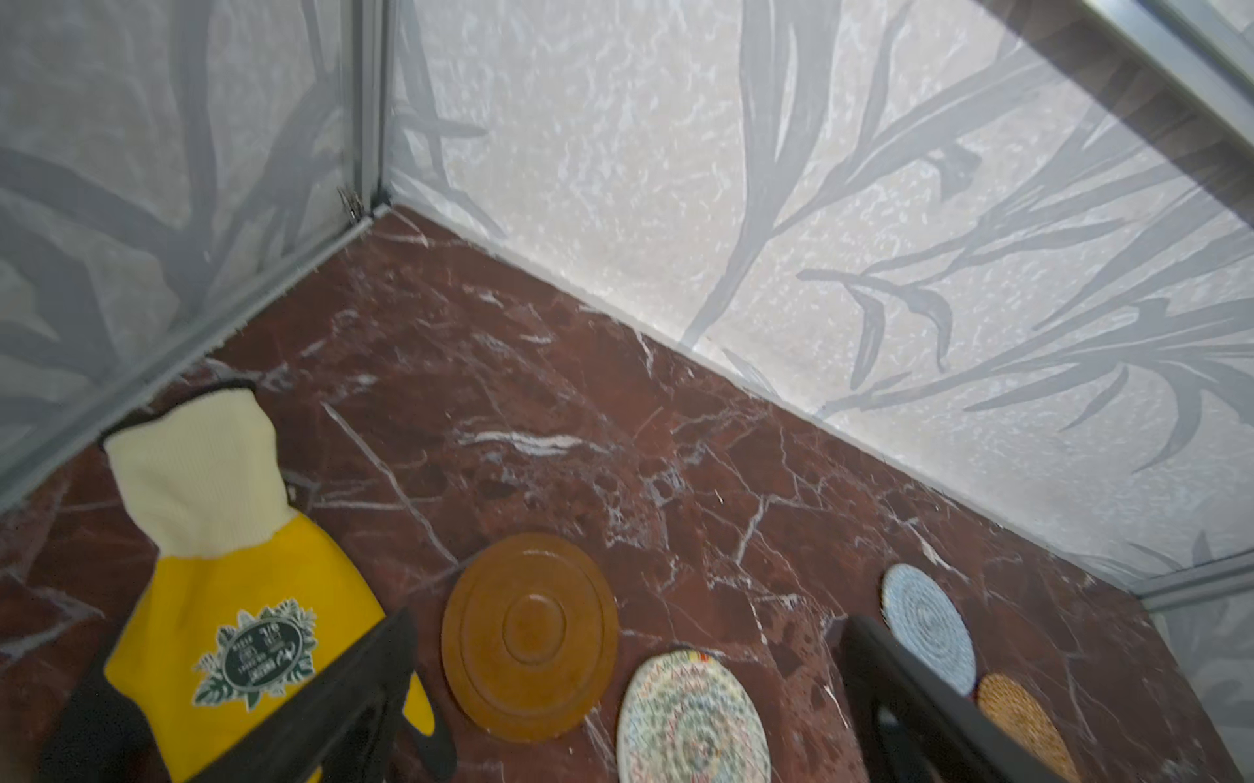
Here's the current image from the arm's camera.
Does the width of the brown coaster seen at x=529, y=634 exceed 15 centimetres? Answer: no
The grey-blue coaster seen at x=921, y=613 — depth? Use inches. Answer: 16.8 inches
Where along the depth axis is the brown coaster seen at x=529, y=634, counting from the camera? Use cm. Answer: 27.0 centimetres
